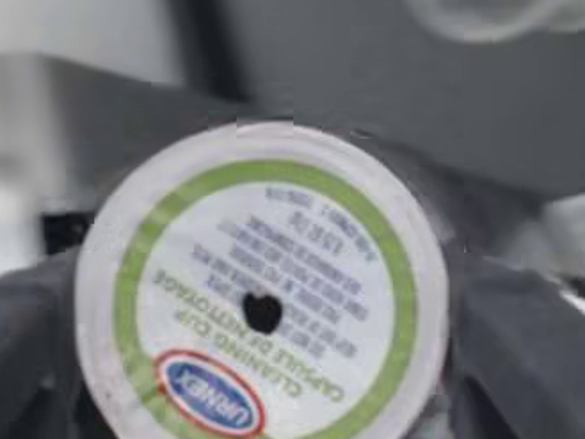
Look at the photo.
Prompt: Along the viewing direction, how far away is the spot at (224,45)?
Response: 68.6 cm

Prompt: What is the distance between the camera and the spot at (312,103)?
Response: 62.6 cm

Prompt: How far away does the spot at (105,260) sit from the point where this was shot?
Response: 11.5 cm

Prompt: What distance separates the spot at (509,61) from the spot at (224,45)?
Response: 21.7 cm

